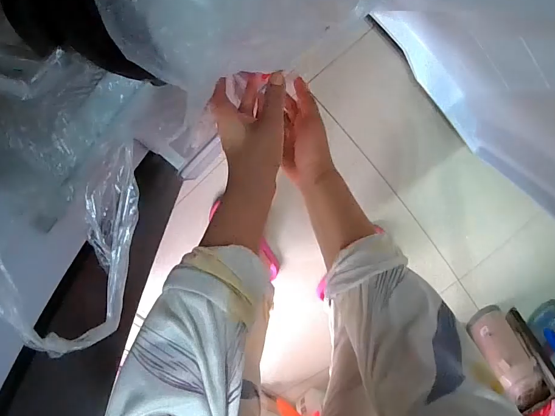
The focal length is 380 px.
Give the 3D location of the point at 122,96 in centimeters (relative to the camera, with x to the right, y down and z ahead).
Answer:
(-9.9, -7.3, 22.0)

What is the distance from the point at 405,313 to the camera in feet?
1.136

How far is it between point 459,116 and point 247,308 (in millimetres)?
666

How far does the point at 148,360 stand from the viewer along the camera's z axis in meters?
0.251

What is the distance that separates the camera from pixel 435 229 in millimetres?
989

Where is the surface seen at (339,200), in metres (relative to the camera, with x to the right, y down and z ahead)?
(0.068, -0.008, 0.410)

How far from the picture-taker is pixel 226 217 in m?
0.331

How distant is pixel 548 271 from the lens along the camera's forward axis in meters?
1.099

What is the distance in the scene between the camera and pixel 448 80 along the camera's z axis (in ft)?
2.232

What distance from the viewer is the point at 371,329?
1.164 feet

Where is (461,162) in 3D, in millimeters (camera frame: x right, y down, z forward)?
(490, -118, 902)

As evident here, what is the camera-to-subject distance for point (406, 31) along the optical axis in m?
0.627

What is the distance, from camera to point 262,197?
33.6cm
